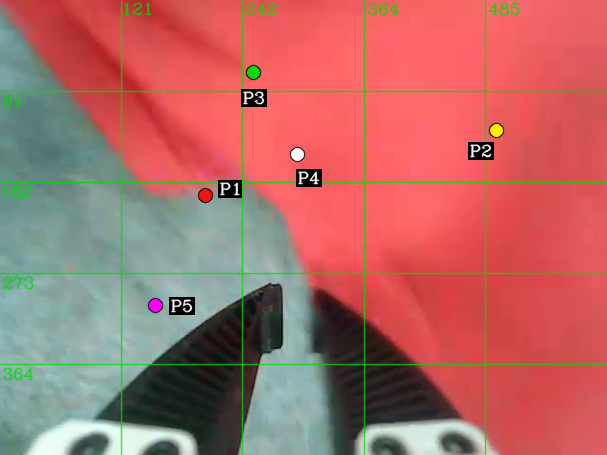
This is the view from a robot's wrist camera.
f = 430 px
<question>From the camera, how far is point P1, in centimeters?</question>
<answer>16.0 cm</answer>
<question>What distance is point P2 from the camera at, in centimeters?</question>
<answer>15.1 cm</answer>
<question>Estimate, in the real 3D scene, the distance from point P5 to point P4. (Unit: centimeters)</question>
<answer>8.6 cm</answer>
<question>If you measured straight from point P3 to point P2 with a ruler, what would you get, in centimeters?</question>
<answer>8.7 cm</answer>
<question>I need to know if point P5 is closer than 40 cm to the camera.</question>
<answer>yes</answer>
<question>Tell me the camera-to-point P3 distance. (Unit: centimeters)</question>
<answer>14.5 cm</answer>
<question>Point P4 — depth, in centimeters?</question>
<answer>15.2 cm</answer>
